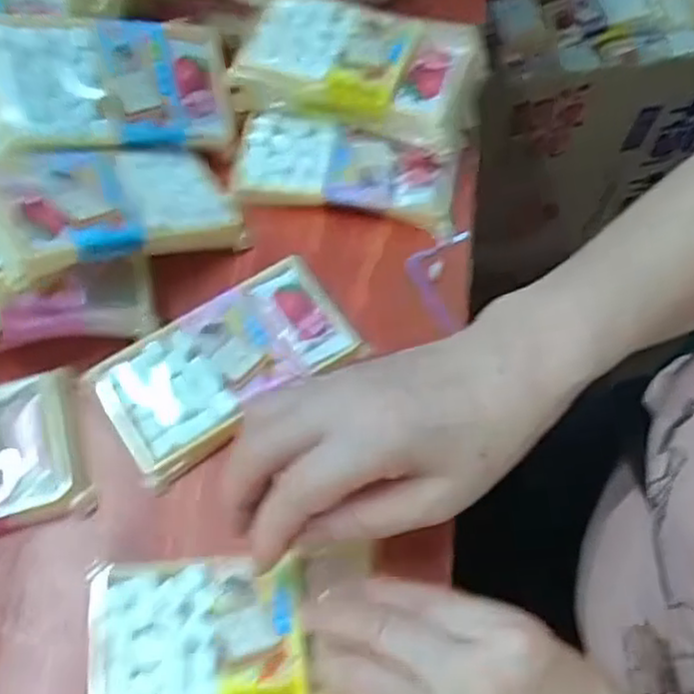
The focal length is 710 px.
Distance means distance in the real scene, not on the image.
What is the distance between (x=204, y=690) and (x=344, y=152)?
30.6cm

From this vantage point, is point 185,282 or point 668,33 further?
point 668,33

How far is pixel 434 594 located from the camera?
0.947 feet

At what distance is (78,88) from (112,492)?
0.221 meters

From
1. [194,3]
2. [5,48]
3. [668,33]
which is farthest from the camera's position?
[668,33]

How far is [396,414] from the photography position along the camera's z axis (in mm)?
274

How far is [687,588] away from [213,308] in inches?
10.56

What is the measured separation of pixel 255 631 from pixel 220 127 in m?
0.292

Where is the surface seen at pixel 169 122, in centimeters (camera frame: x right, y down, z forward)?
(-10.3, -12.9, 42.6)

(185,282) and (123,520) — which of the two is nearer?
(123,520)

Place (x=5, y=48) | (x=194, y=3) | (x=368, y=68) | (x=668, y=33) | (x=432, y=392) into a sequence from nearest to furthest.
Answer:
(x=432, y=392) → (x=5, y=48) → (x=368, y=68) → (x=194, y=3) → (x=668, y=33)

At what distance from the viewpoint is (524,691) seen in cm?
25.3

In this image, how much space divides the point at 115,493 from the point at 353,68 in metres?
0.272

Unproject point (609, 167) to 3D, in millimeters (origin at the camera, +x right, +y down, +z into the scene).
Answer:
(266, -180, 754)

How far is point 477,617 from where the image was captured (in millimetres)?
273

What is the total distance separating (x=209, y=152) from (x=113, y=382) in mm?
156

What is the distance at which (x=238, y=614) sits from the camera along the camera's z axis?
0.311m

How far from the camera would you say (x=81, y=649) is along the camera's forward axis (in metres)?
0.310

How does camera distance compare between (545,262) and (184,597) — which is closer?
(184,597)

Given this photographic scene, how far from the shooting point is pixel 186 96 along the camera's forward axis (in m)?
0.435

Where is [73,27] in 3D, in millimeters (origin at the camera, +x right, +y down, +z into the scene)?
(-149, -172, 404)

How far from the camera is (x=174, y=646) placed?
308 millimetres

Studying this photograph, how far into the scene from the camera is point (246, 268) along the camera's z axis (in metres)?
0.424
